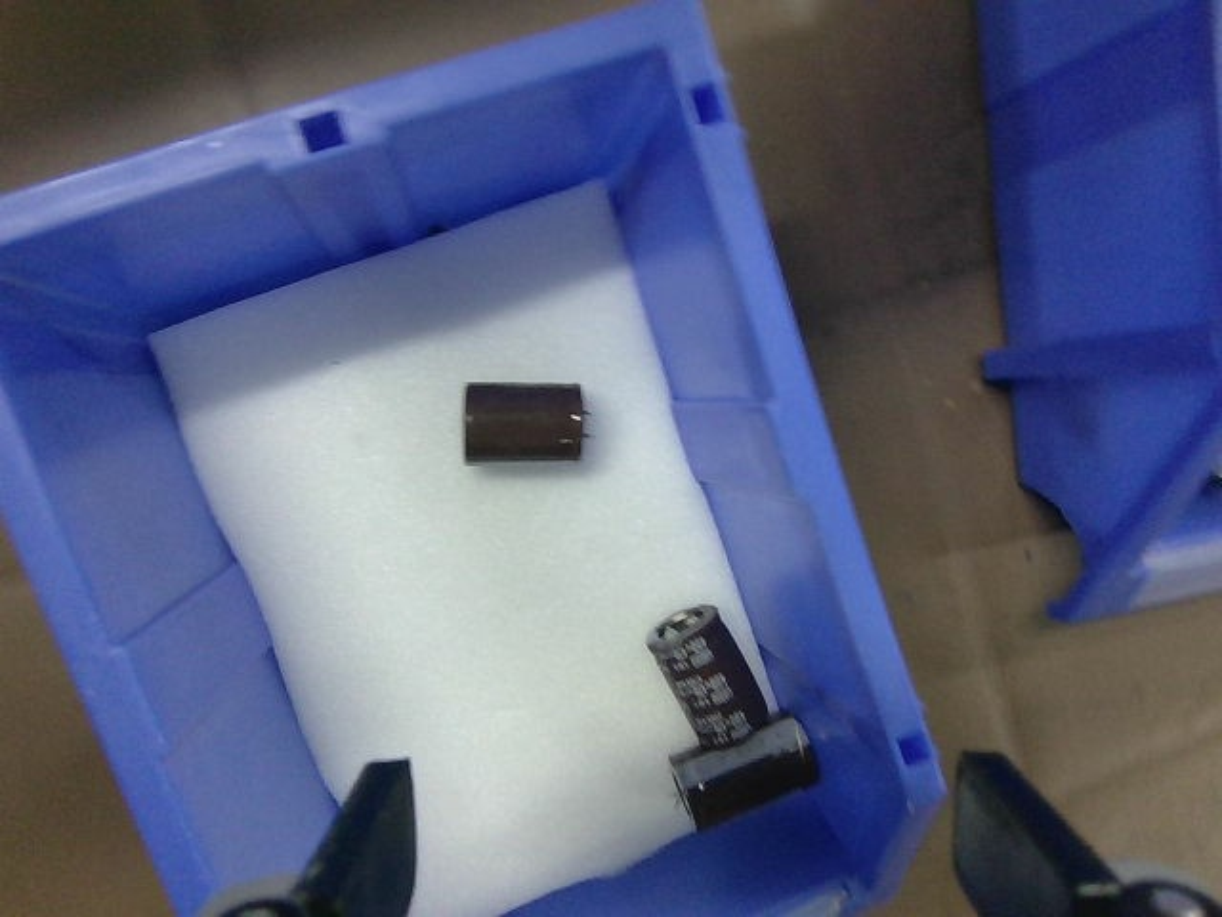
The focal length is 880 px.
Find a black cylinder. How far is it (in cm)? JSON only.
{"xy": [516, 421], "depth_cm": 31.4}
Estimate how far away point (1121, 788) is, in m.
0.416
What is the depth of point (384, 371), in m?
0.337
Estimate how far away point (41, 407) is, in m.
0.240
